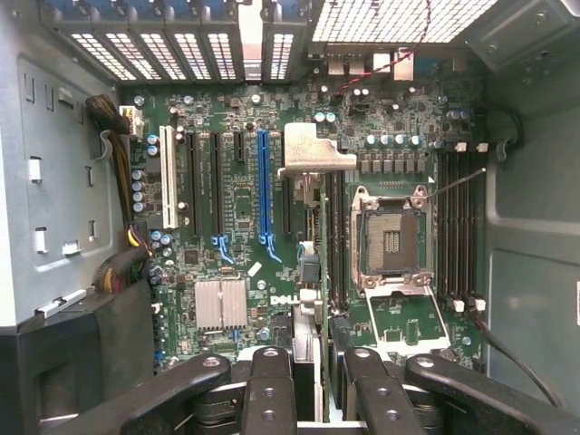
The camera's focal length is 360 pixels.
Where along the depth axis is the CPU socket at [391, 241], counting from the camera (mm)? Approximately 327 mm.
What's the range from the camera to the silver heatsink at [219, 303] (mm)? Approximately 312 mm.
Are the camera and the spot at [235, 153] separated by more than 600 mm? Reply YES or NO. NO.
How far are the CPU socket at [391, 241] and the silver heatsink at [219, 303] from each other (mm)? Approximately 165 mm.
